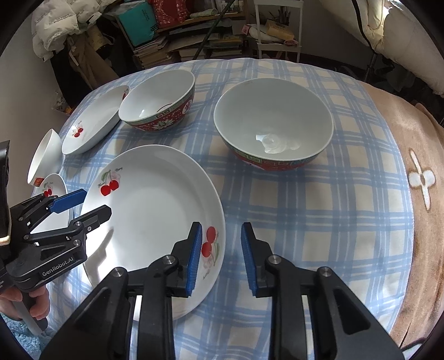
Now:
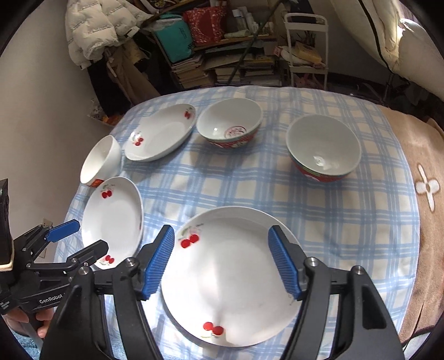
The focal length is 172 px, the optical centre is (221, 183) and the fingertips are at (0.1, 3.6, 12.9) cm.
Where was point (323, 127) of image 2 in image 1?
[277, 94]
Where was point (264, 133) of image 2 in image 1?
[200, 109]
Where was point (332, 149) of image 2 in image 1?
[289, 124]
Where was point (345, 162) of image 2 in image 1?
[310, 141]
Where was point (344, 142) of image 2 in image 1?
[309, 113]
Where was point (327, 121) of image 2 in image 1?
[282, 85]
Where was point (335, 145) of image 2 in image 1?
[295, 118]
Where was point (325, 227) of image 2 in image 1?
[276, 237]
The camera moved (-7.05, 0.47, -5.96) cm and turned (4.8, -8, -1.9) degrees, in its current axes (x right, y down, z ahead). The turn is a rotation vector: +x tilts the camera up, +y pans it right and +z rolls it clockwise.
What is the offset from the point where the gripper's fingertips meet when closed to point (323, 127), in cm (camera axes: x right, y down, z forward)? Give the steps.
Same point in image 1: (277, 94)
Lens distortion: too large to triangulate
Estimated depth ≈ 22.0 cm
Right of the camera ≈ 15.9 cm
Down from the camera ≈ -8.8 cm
From the fingertips = (right, down, depth) - fingertips = (15.9, -8.8, 22.0) - (0.1, 3.6, 12.9) = (15.8, -12.4, 9.1) cm
Between the fingers? no
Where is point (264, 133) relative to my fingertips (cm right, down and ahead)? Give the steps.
Same point in image 1: (200, 109)
Lens distortion: too large to triangulate
Estimated depth ≈ 28.8 cm
Right of the camera ≈ 7.6 cm
Down from the camera ≈ -8.9 cm
From the fingertips = (right, down, depth) - fingertips = (7.6, -8.9, 28.8) - (0.1, 3.6, 12.9) = (7.5, -12.5, 15.9) cm
Between the fingers? no
